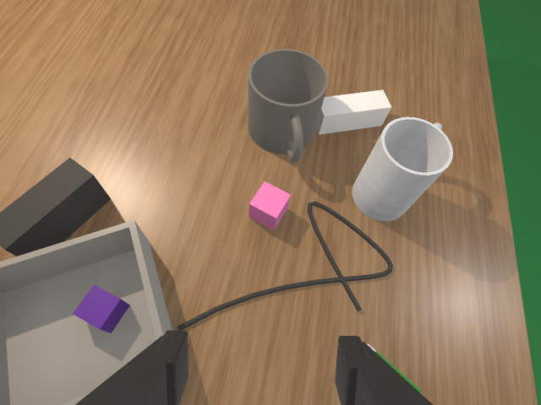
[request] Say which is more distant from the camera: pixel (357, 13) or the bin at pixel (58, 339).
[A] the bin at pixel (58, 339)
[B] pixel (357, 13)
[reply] B
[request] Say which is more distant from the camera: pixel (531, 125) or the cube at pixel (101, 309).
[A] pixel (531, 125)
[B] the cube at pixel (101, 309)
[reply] A
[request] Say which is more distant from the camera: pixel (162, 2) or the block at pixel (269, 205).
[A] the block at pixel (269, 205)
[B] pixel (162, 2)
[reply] B
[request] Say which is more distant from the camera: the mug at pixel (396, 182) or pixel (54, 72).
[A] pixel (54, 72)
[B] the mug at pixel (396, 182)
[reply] A
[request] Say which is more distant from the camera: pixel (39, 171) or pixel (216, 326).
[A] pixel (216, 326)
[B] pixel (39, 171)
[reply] B
